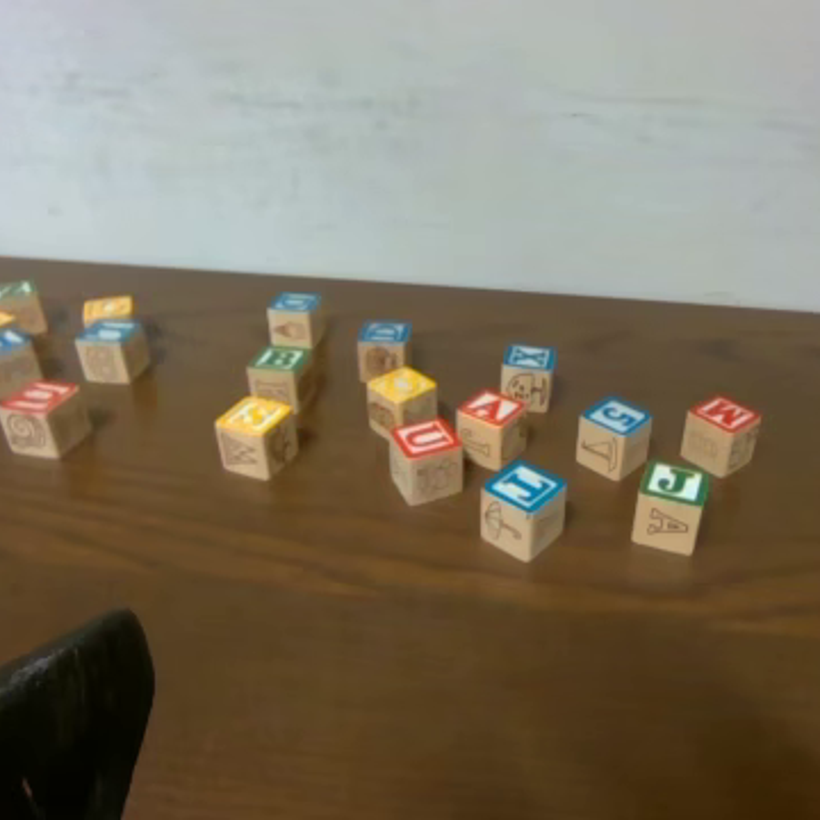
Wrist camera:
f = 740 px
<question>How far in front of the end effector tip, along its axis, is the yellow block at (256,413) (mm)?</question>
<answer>Looks like 281 millimeters.</answer>
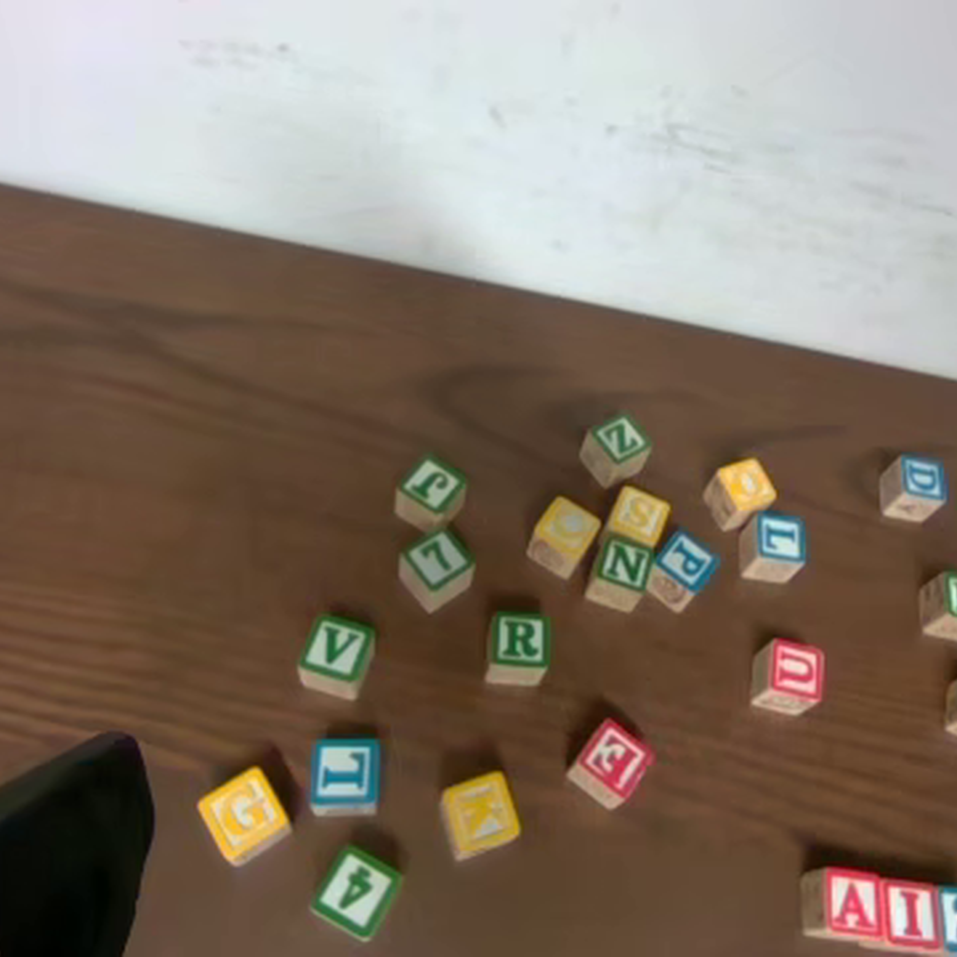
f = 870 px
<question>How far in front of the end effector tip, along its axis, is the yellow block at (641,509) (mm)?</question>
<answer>Looks like 378 millimeters.</answer>
